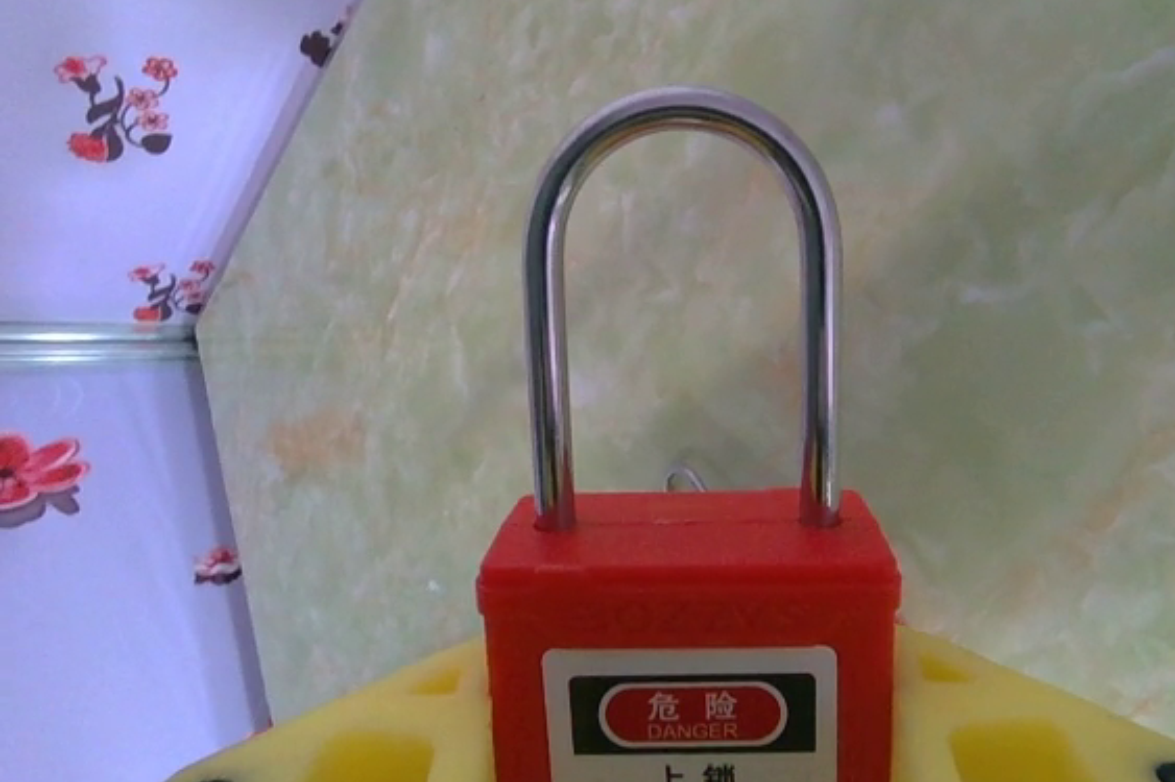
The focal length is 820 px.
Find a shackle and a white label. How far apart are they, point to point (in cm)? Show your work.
Shackle: pixel (660, 109), depth ≈ 8.2 cm
White label: pixel (693, 755), depth ≈ 7.6 cm
Offset across the image ≈ 6.3 cm
Depth offset = 8.2 - 7.6 = 0.6 cm
Total distance = √(offset across the image² + depth offset²) = √(6.3² + 0.6²) = 6.3 cm
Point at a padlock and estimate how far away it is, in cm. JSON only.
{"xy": [689, 645], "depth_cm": 7.3}
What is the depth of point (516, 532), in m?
0.082
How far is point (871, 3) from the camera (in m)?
0.257
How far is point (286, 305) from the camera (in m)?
0.595
